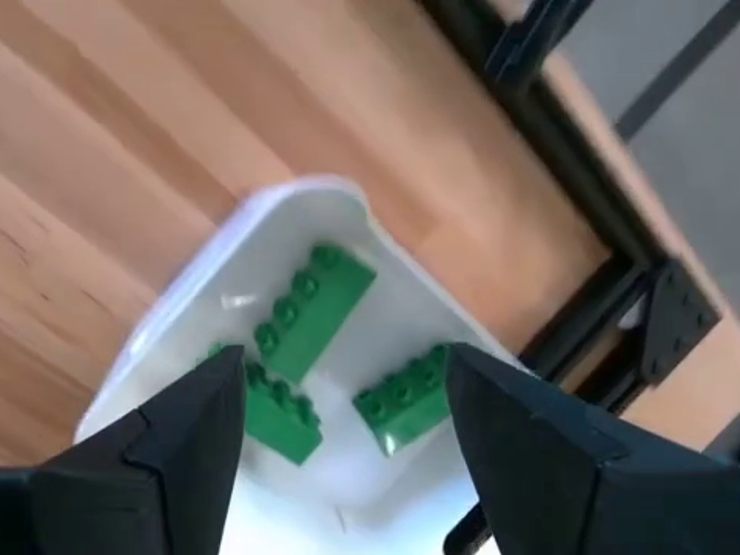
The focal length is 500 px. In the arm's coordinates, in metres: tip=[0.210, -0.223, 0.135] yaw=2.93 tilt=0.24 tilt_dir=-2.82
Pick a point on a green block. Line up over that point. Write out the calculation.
Green block: pixel (330, 284)
Where the gripper would land: (263, 249)
Gap right in the image ≈ 0.026 m
Gap up in the image ≈ -0.012 m
Image right, in the arm's axes = (cos(yaw), sin(yaw)) = (cos(2.93), sin(2.93)) = (-0.978, 0.210)
Image up, in the arm's axes = (-sin(yaw), cos(yaw)) = (-0.210, -0.978)
Move = gap right * image right + gap up * image up = 0.026 * (-0.978, 0.210) + (-0.012) * (-0.210, -0.978) = (-0.023, 0.017) m
Goal = tip + move = (0.210, -0.223) + (-0.023, 0.017) = (0.187, -0.206) m
Distance to move = sqrt((-0.023)^2 + 0.017^2) = 0.029 m
Already lined up (within 0.02 m)? 0.029 >= 0.02, so no
